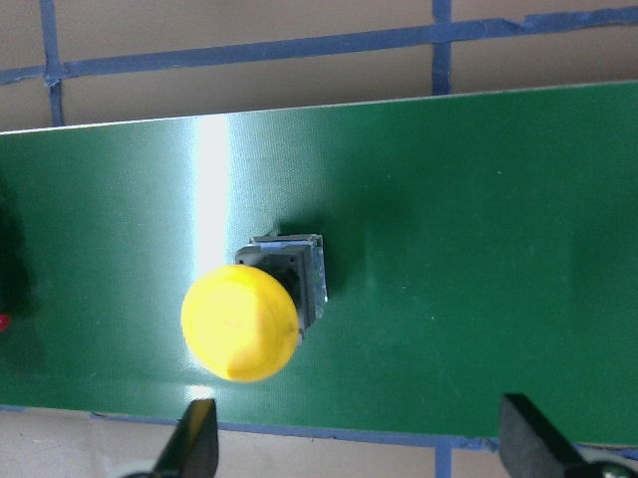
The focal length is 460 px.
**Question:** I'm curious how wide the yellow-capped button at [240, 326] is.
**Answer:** 41 mm, roughly.

